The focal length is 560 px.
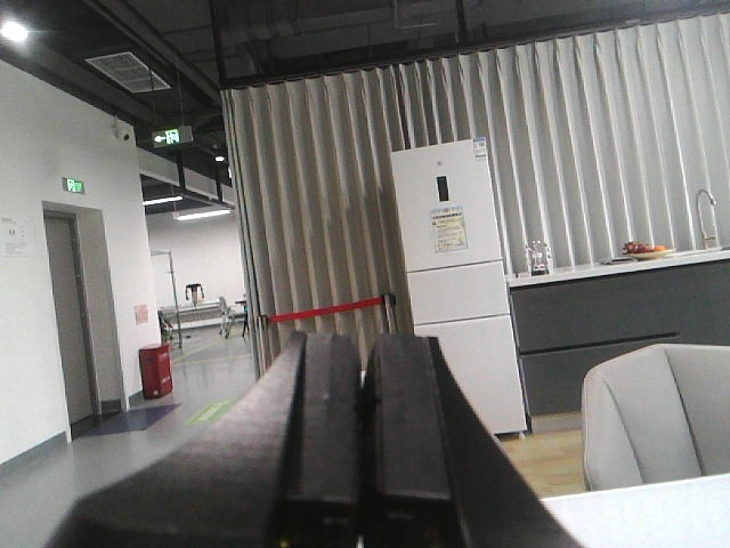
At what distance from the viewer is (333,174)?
423.4cm

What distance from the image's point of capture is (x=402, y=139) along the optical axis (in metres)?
4.193

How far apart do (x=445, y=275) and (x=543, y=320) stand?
669 mm

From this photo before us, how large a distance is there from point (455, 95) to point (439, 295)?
1605 mm

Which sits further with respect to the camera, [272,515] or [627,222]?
[627,222]

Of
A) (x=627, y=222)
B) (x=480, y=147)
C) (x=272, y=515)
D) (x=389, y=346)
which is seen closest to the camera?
(x=272, y=515)

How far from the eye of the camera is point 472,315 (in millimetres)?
3420

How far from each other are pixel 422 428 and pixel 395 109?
425.7 centimetres

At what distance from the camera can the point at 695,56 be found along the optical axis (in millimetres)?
3939

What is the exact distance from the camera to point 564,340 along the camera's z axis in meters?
3.461

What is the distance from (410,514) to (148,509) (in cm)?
3.1

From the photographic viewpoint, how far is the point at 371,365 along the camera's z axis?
0.342 ft

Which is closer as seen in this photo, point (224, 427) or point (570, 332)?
point (224, 427)

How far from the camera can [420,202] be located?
3432mm

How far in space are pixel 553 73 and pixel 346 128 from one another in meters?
1.556

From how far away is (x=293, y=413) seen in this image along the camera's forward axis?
85 mm

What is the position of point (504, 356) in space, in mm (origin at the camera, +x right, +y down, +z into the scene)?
(845, 657, 3414)

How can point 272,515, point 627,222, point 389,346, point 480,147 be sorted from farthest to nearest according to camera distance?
point 627,222 > point 480,147 > point 389,346 > point 272,515

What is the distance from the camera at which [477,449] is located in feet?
0.261

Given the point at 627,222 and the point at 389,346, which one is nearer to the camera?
the point at 389,346

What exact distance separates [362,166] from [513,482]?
165.04 inches

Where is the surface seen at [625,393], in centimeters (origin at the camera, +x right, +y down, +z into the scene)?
(51.7, 28.7, 112.2)

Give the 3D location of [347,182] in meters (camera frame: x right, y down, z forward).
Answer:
(-0.141, -0.503, 4.225)
